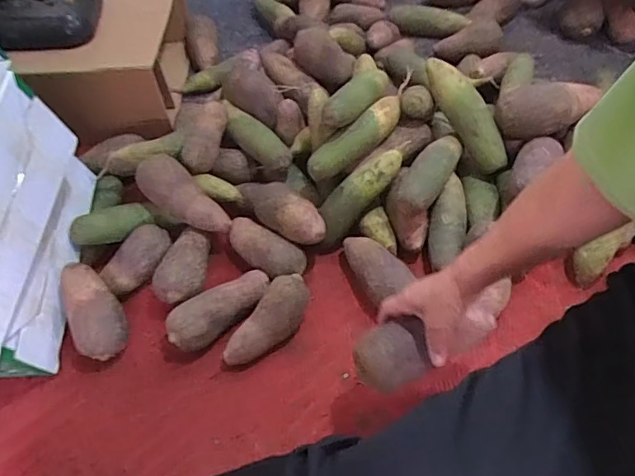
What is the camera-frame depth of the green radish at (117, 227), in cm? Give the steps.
Edge pixels: (69, 235), (153, 215)
Physical size across the view ≈ 14.1 cm
Apparent size = √((153 - 69)² + (235 - 215)²) = 86 px
Focal length ≈ 500 px
Depth = focal length · physical size / apparent size = 500 · 14.1 / 86 = 82.0 cm
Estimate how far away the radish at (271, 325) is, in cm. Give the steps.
Edge pixels: (299, 274), (231, 366)
Physical size across the view ≈ 16.8 cm
Apparent size = √((299 - 231)² + (366 - 274)²) = 114 px
Depth = focal length · physical size / apparent size = 500 · 16.8 / 114 = 73.7 cm
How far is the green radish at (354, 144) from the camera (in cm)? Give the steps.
Edge pixels: (310, 176), (400, 104)
Physical size across the view ≈ 18.8 cm
Apparent size = √((400 - 310)² + (176 - 104)²) = 115 px
Depth = focal length · physical size / apparent size = 500 · 18.8 / 115 = 81.7 cm
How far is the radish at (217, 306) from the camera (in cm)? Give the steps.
Edge pixels: (167, 340), (269, 281)
Physical size across the view ≈ 17.5 cm
Apparent size = √((269 - 167)² + (340 - 281)²) = 118 px
Depth = focal length · physical size / apparent size = 500 · 17.5 / 118 = 74.2 cm
